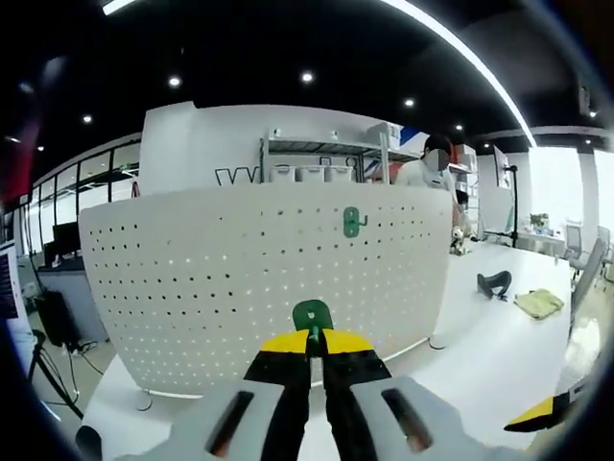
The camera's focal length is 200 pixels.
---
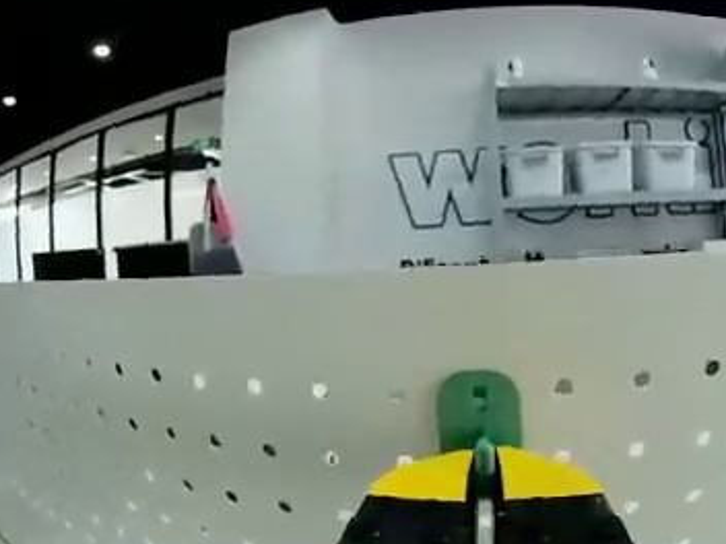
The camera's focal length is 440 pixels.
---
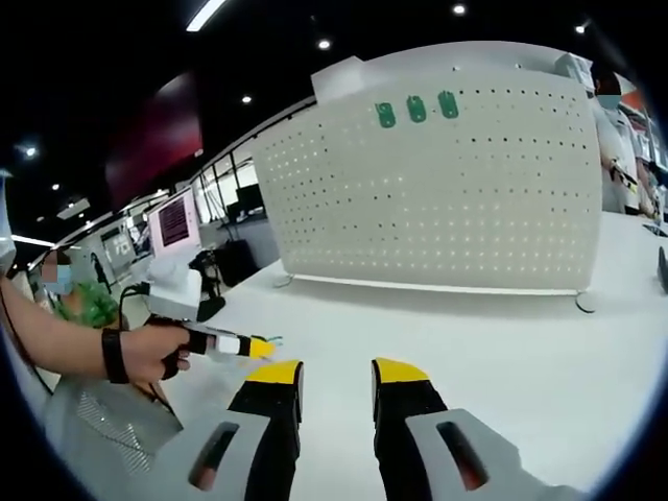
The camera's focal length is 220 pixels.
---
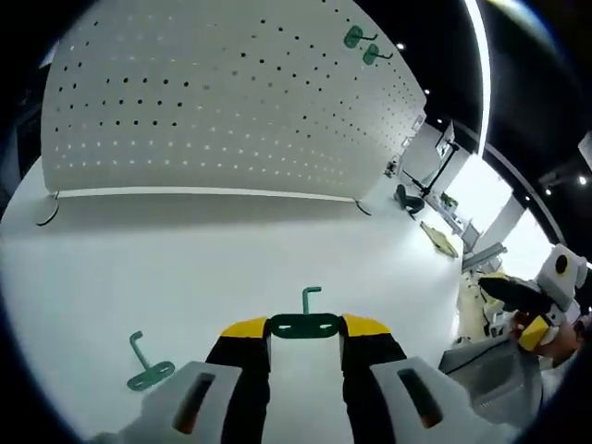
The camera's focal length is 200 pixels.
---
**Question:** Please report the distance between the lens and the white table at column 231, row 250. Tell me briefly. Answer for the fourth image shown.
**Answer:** 0.22 m, roughly.

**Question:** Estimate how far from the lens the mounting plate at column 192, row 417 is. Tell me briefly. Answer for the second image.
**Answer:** 0.16 m from the camera.

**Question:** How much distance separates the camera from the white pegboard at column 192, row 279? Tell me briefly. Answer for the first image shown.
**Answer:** It's roughly 0.23 m from the lens.

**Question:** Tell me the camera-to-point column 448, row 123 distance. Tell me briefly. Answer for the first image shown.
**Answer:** It's about 3.03 m away.

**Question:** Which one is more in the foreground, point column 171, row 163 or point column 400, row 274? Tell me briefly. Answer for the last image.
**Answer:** The nearer one is point column 171, row 163.

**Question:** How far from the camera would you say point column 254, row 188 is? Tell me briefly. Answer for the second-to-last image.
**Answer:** Maybe 2.77 m.

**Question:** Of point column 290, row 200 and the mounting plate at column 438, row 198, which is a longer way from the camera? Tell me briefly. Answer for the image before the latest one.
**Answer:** Point column 290, row 200, by depth.

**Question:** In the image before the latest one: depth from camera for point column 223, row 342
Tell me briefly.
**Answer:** Point column 223, row 342 sits about 0.22 m away.

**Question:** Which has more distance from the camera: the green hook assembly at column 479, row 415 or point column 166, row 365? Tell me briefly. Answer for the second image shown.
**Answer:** Point column 166, row 365 is the more distant one.

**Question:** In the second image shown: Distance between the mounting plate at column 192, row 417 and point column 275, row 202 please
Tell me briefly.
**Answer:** Close to 2.44 m.

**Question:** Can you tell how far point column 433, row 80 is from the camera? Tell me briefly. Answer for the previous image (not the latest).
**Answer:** Maybe 0.23 m.

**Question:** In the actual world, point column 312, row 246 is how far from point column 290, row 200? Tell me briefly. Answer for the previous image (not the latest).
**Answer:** About 0.12 m.

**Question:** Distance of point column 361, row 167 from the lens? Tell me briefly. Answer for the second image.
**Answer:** Maybe 2.60 m.

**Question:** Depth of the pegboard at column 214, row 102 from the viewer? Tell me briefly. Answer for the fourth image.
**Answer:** Depth: 0.18 m.

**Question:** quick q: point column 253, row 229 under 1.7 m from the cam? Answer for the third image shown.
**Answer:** No

